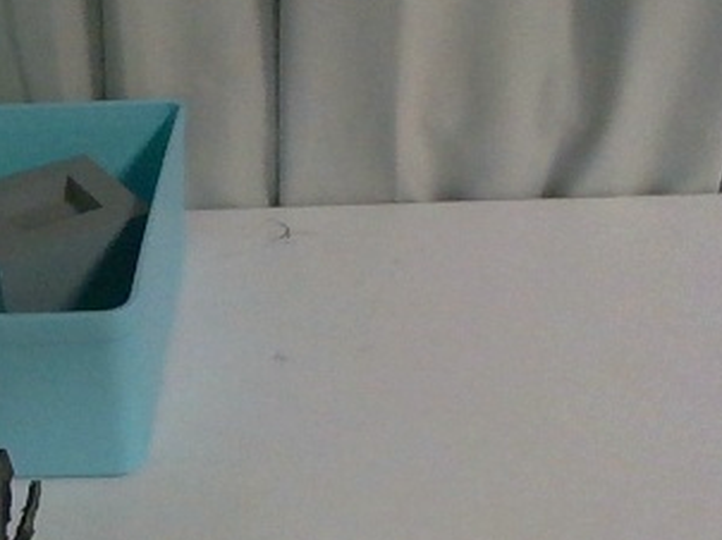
> How far is the spot at (87, 409) from me, looking through this camera (cm)? Reply in plain English.
The depth is 42.6 cm.
> distance from the spot at (486, 44) to the spot at (529, 307) (cm)? Reply in plain English.
The distance is about 17.9 cm.
> distance camera the spot at (245, 309)
Use cm. Reply in plain English.
Its depth is about 58.4 cm.
> What's the distance from my viewpoint to the spot at (448, 333) (cm)? Reply in plain English.
That's 56.9 cm.
> Depth order question: does the spot at (472, 426) come after the spot at (486, 44) going away from the camera? (yes/no)
No
> Along the viewing direction, how far away is the spot at (529, 307) (cm)? Reply in plain English.
59.2 cm or so.
> Give me the range from the camera to the spot at (194, 297). Use cm. Reply in plain English.
It's 59.2 cm away.
> In the actual world, the spot at (194, 297) is how far from the spot at (472, 426) (cm)? Reply in plain English.
19.6 cm
